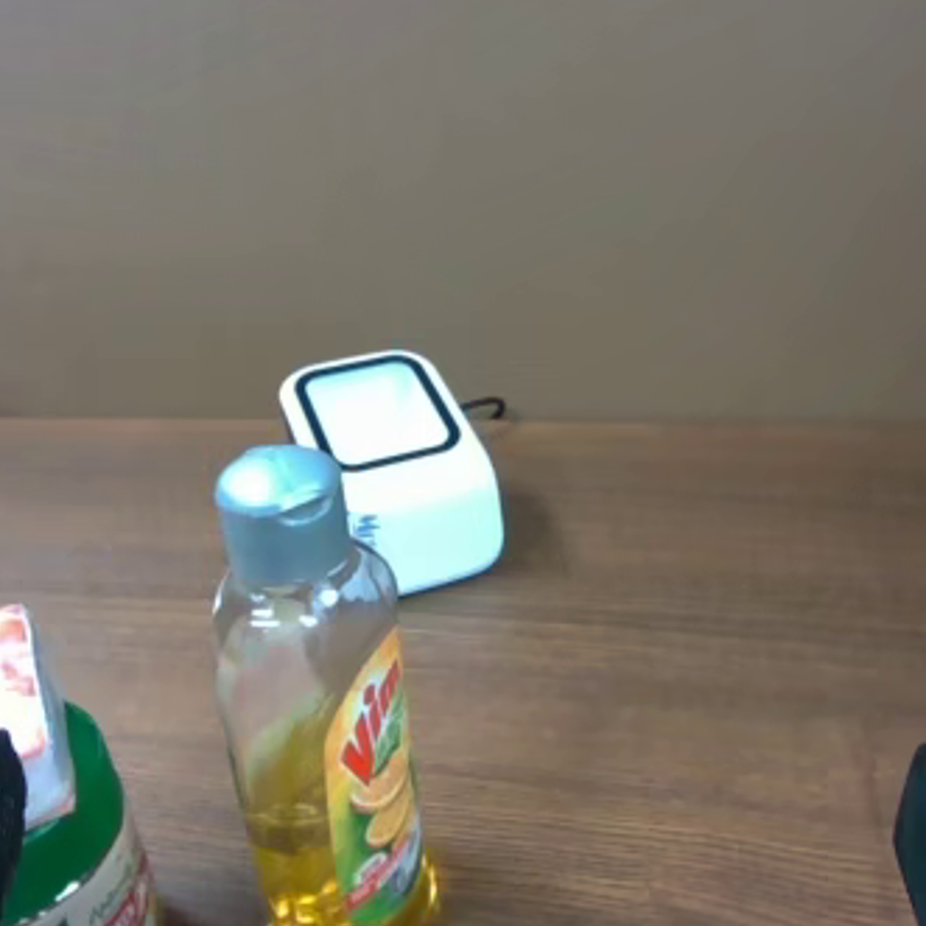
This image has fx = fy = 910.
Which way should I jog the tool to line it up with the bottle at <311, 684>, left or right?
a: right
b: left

b

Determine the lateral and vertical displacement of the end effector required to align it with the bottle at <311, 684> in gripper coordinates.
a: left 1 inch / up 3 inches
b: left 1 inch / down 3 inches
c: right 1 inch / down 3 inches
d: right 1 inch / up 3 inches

b

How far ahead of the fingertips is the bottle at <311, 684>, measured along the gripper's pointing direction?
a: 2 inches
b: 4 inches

b

